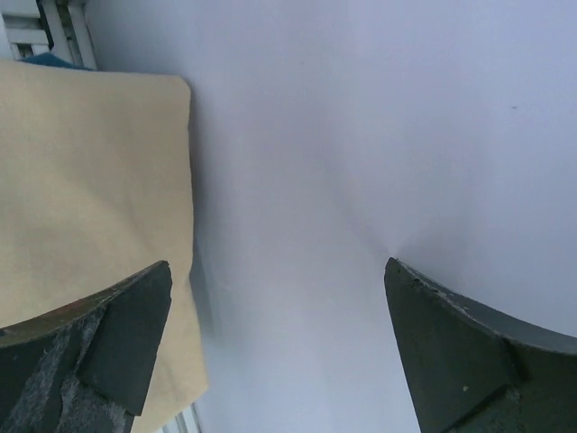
the surface at x=317, y=17 depth estimate:
126 mm.
greater camera distance (the surface at x=412, y=191, the surface at x=32, y=300):
The surface at x=32, y=300.
true distance the surface at x=54, y=392 to the surface at x=317, y=17:
134 mm.
the surface at x=54, y=392 distance from lens:
71 mm.
the surface at x=412, y=191 to the surface at x=407, y=257 dist:
25 mm.
camera depth of the surface at x=150, y=309:
121 mm.
estimated depth of the surface at x=407, y=257:
127 mm.
the surface at x=429, y=26 range from camera:
100 mm.
